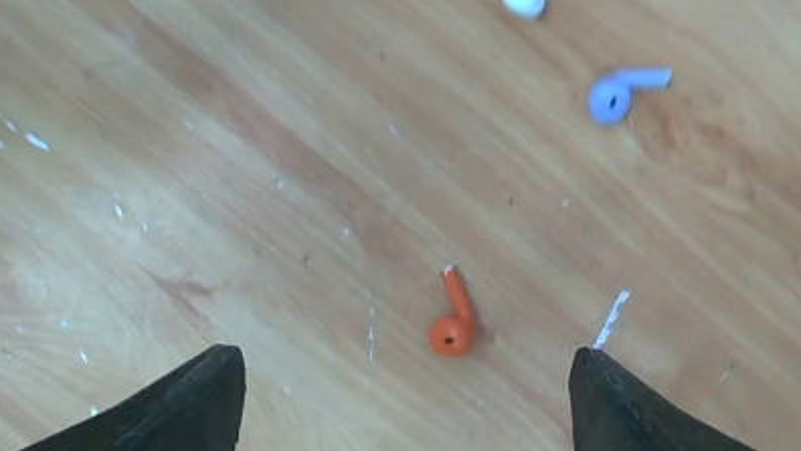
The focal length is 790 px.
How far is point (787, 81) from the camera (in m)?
0.30
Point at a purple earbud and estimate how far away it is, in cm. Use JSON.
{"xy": [613, 89], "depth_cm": 28.2}
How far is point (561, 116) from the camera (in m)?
0.29
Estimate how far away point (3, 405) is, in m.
0.29
